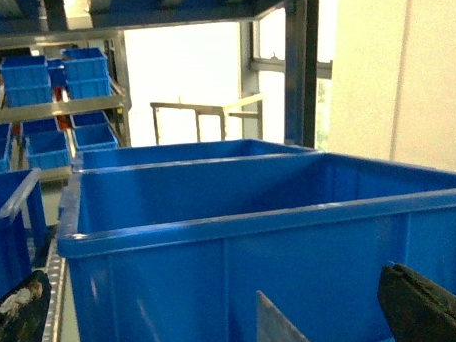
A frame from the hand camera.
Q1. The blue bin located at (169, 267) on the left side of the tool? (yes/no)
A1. Yes

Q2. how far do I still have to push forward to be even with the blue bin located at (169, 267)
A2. 18.9cm

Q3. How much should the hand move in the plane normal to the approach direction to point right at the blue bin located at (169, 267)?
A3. 1.9cm to the left and 16.0cm down

